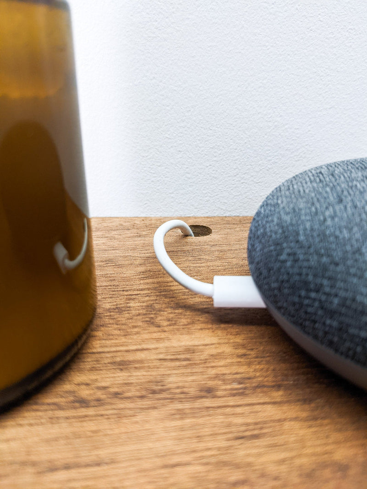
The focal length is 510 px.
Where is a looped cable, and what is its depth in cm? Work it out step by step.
Location: (169, 263)
Opposite edges: (160, 226), (201, 294)
Apparent size = sqrt((201 - 160)**2 + (294 - 226)**2) = 79 px
True size ~ 2.5 cm
Distance from the camera = focal length * true size / apparent size = 510 * 2.5 / 79 = 16.1 cm
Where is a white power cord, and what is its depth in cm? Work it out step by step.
Location: (220, 283)
Opposite edges: (154, 239), (264, 307)
Apparent size = sqrt((264 - 154)**2 + (307 - 239)**2) = 129 px
True size ~ 3.8 cm
Distance from the camera = focal length * true size / apparent size = 510 * 3.8 / 129 = 15.0 cm
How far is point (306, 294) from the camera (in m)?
0.12
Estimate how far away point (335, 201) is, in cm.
12.0
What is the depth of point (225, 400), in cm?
12.2
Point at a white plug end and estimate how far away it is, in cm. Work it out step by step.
Location: (236, 292)
Opposite edges: (214, 287), (263, 300)
Apparent size = sqrt((263 - 214)**2 + (300 - 287)**2) = 51 px
True size ~ 1.5 cm
Distance from the camera = focal length * true size / apparent size = 510 * 1.5 / 51 = 15.0 cm
